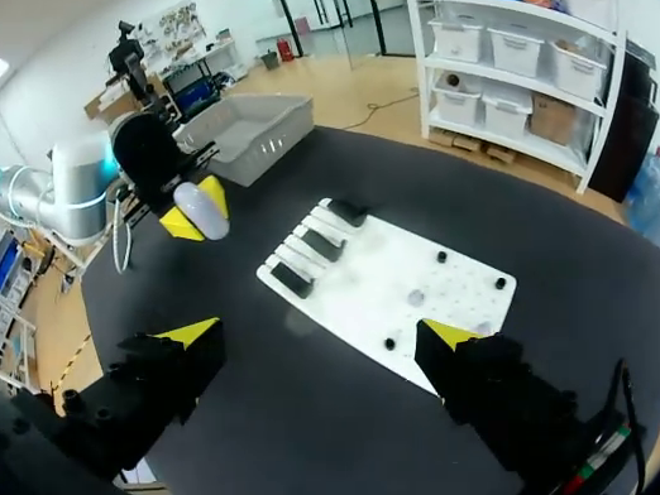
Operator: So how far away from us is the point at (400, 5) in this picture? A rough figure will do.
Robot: Estimated at 2.22 m.
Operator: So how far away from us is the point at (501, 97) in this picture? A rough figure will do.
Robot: Estimated at 1.10 m.
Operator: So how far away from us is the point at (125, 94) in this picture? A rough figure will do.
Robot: Estimated at 1.68 m.
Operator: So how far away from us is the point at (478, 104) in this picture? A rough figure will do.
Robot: Estimated at 1.25 m.
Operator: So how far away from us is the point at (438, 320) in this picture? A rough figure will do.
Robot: Estimated at 0.26 m.
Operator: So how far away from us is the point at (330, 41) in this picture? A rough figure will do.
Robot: Estimated at 3.09 m.
